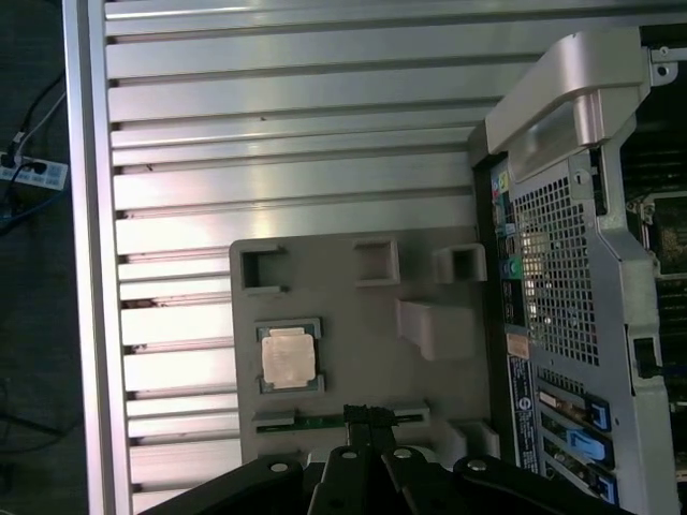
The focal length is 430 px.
Input: In this image, which is closer: the spot at 651,340 or the spot at 517,112?
A: the spot at 651,340
B: the spot at 517,112
Output: A
Input: From the spot at 651,340, how far is the spot at 347,262?
A: 358 millimeters
B: 223 millimeters
Output: B
Input: quick q: the spot at 587,291 farther from cam than the spot at 347,262?
A: Yes
B: No
Output: B
Input: Measure how far the spot at 587,291 and the spot at 517,112 are from each other.
A: 121 millimeters
B: 229 millimeters
Output: A
Input: I'm checking: the spot at 53,75 further than 2000 millimeters from the camera?
A: Yes
B: No
Output: B
Input: Estimate the true distance between the spot at 636,422 and the spot at 53,75.
A: 1528 millimeters
B: 2775 millimeters
C: 5036 millimeters
Output: A
Input: Now determine: the spot at 176,251 or the spot at 636,422, which is farther from the camera?
A: the spot at 636,422
B: the spot at 176,251
Output: B
